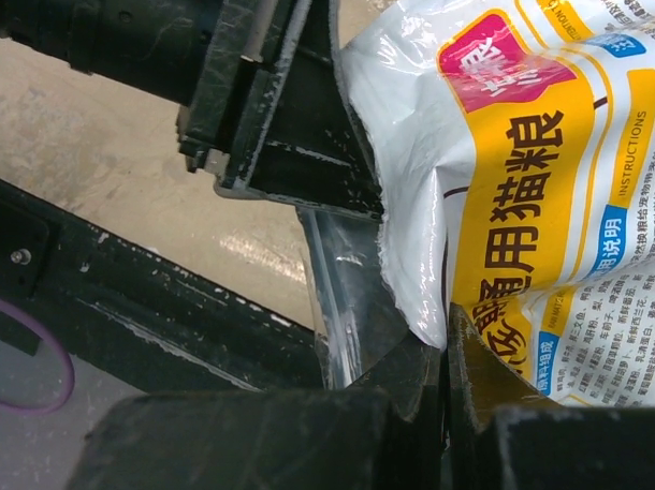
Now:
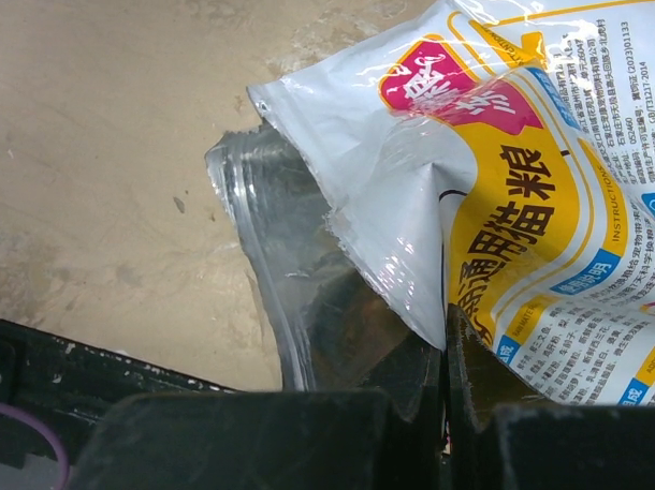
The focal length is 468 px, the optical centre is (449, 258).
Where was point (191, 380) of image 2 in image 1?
[218, 288]
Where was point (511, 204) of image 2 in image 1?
moved
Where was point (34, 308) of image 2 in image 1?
[75, 192]
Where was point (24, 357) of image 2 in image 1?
[56, 241]
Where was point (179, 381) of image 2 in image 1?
[206, 288]
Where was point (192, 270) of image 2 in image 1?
hidden
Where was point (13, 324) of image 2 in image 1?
[51, 205]
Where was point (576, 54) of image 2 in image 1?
out of view
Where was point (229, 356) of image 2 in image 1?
[261, 269]
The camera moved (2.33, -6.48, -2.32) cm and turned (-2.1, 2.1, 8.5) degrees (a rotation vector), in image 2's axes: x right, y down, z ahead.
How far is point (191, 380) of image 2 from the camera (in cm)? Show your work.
Same point in image 1: (218, 288)
Lens distortion: small
With the camera's turn undone = (218, 288) rotated by (2.1, -2.1, -8.5) degrees = (203, 307)
Shift in y = 307 - 380 = -73 px
Pixels from centre = 307 - 258 = 49 px
Depth = (focal length * move down - pixels from centre * move ahead) / shift = (468 * (-6.48) - 49 * (-2.32)) / (-73) = (-3032.64 - (-113.68)) / (-73) = -2918.96 / (-73) = 40.0 cm
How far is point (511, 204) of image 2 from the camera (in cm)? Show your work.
Same point in image 1: it moved, so can't triangulate
Depth by eye ≈ 13.8 cm
